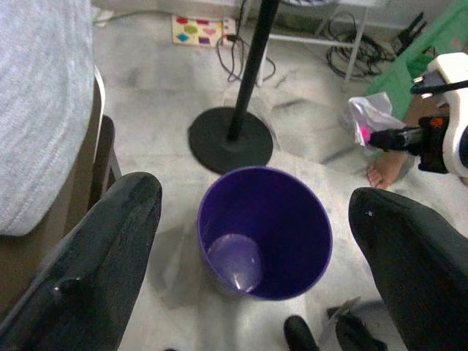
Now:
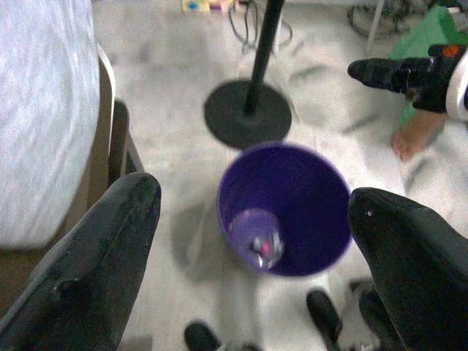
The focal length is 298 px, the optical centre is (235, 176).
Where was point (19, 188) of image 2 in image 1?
[8, 175]
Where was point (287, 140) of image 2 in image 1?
[269, 166]
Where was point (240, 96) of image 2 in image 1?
[225, 123]
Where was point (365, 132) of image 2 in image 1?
[343, 164]
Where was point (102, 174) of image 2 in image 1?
[85, 182]
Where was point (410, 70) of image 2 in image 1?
moved
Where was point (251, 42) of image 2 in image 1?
[236, 74]
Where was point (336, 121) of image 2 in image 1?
[315, 152]
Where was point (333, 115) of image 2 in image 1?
[313, 146]
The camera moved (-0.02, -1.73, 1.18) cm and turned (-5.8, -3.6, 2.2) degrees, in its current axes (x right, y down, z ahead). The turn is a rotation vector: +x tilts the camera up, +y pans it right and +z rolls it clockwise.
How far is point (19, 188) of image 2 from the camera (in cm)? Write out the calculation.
Match in image 1: (8, 175)
Lens distortion: small
Corrected for the turn = (8, 175) rotated by (5.8, 3.6, -2.2) degrees = (35, 153)
Parallax in y = 153 - 188 = -35 px
Pixels from centre = 153 - 176 = -23 px
Depth = (focal length * move down - pixels from centre * move ahead) / parallax = (298 * (-1.73) - (-23) * 1.18) / (-35) = (-515.54 - (-27.14)) / (-35) = -488.4 / (-35) = 14.0 cm
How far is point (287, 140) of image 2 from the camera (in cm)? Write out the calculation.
Match in image 1: (269, 166)
Lens distortion: small
Corrected for the turn = (269, 166) rotated by (5.8, 3.6, -2.2) degrees = (288, 134)
Parallax in y = 134 - 140 = -6 px, too small to triangulate
Depth by eye ~ 93.5 cm
